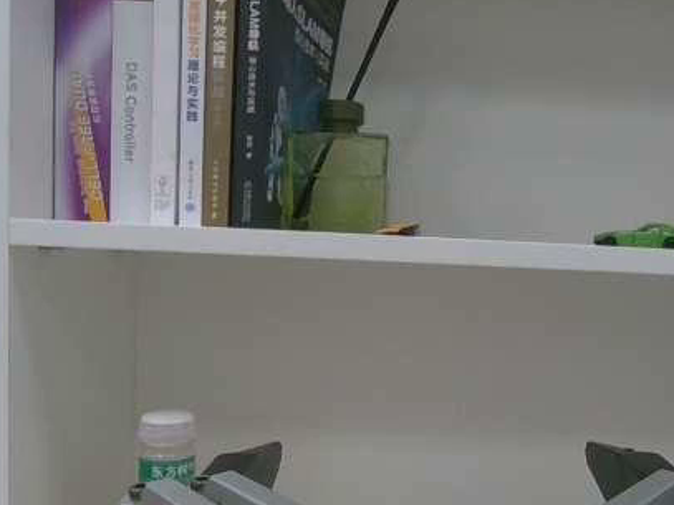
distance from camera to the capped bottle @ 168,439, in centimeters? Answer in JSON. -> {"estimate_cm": 49}
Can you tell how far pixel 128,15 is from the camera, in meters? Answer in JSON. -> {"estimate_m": 0.52}
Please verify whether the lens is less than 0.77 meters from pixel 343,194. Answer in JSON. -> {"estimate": true}
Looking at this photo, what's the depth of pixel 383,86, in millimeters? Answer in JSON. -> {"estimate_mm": 690}
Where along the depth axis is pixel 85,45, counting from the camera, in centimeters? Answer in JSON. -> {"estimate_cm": 52}
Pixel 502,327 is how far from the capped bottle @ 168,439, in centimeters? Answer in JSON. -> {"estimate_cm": 36}
